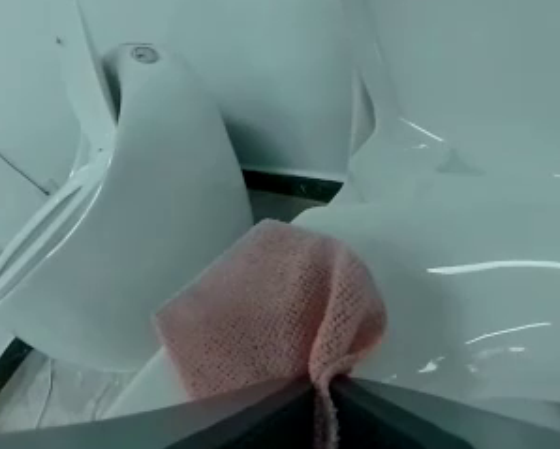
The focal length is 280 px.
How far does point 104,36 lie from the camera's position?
99.5cm

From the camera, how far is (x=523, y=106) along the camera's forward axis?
0.125 metres

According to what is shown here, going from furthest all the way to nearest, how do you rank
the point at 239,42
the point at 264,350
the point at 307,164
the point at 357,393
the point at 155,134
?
1. the point at 307,164
2. the point at 239,42
3. the point at 155,134
4. the point at 264,350
5. the point at 357,393

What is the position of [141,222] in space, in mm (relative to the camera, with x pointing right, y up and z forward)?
(-250, 5, 501)

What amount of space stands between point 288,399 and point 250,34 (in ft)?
2.426

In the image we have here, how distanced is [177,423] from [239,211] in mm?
614

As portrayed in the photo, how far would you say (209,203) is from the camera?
0.604m

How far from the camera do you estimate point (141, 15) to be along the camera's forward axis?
0.804m

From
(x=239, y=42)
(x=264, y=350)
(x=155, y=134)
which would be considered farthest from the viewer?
(x=239, y=42)

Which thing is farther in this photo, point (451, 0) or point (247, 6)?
point (247, 6)

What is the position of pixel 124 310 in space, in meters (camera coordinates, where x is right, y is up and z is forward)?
(-0.304, -0.163, 0.516)

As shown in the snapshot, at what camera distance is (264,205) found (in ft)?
3.497

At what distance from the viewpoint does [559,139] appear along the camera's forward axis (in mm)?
116

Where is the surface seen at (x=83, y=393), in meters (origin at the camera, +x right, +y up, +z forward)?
(-0.621, -0.504, 0.724)

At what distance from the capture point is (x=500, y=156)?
0.143 m

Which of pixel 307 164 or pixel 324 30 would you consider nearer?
pixel 324 30

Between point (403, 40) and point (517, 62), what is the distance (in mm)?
71

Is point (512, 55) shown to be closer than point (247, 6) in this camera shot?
Yes

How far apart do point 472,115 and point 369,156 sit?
2.84 inches

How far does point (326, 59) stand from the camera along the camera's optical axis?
53.8cm

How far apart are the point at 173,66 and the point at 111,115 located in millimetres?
153

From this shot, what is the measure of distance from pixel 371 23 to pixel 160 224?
1.587ft

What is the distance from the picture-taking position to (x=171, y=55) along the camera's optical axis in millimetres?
519
